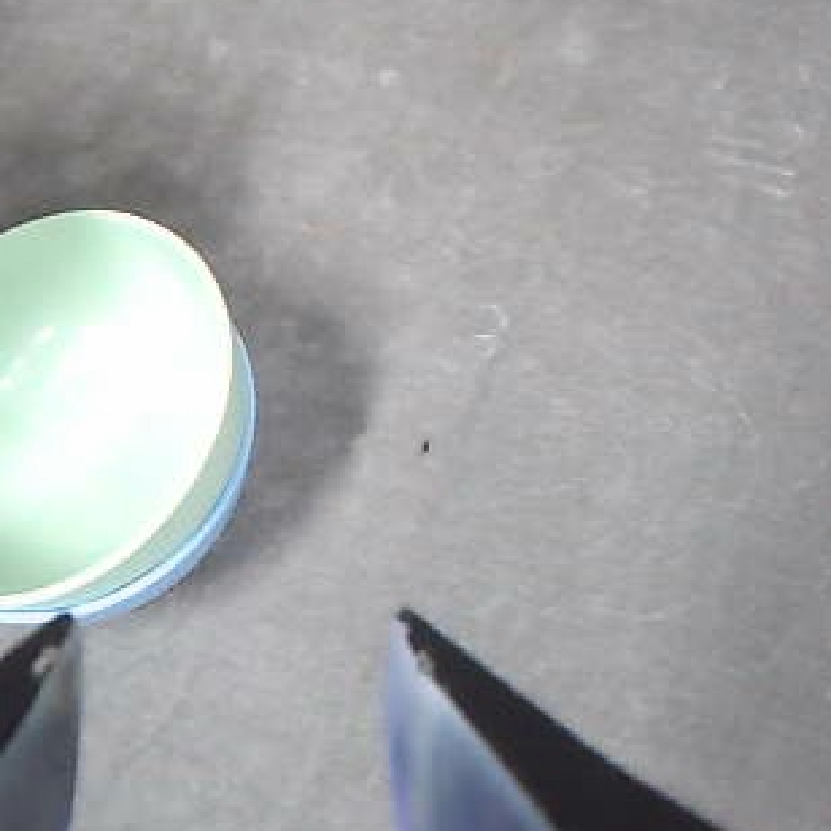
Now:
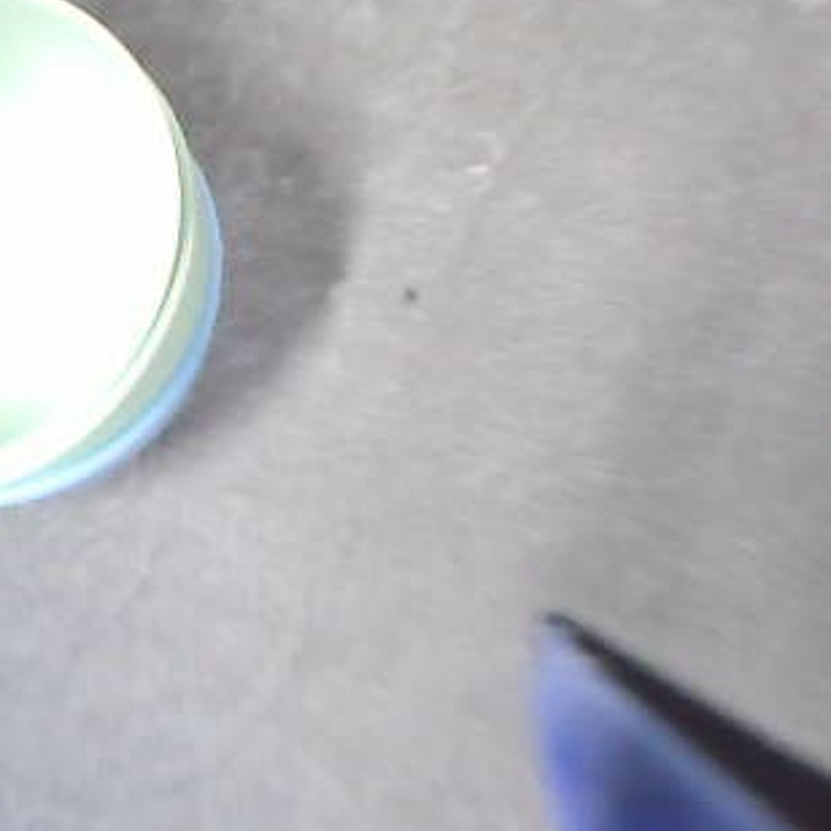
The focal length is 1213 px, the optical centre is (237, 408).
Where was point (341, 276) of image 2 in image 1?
[362, 429]
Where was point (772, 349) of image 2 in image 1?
[756, 495]
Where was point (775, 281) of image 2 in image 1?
[756, 435]
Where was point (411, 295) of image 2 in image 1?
[426, 446]
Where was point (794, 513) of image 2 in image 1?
[782, 646]
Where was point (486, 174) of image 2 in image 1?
[493, 340]
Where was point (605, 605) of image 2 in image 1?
[609, 731]
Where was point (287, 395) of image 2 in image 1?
[313, 535]
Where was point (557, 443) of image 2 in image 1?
[560, 580]
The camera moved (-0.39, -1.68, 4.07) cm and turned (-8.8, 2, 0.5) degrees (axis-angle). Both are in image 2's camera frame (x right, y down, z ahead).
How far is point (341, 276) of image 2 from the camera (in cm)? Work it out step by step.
Match in image 1: (362, 429)
Lens distortion: small
With the camera's turn undone = (362, 429) rotated by (8.8, -2, -0.5) degrees = (320, 241)
Parallax in y = 241 − 276 = -35 px
Pixels from centre = 241 − 408 = -167 px
Depth = (focal length × move down − pixels from centre × move ahead) / parallax = (1213 × (-1.68) − (-167) × 4.07) / (-35) = (-2037.84 − (-679.69)) / (-35) = -1358.15 / (-35) = 38.8 cm
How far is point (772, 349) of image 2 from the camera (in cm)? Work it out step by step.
Match in image 1: (756, 495)
Lens distortion: small
With the camera's turn undone = (756, 495) rotated by (8.8, -2, -0.5) degrees = (707, 304)
Parallax in x = 707 − 772 = -65 px
Pixels from centre = 707 − 237 = 470 px
Depth = (focal length × move right − pixels from centre × move ahead) / parallax = (1213 × (-0.39) − 470 × 4.07) / (-65) = (-473.07 − 1912.9) / (-65) = -2385.97 / (-65) = 36.7 cm
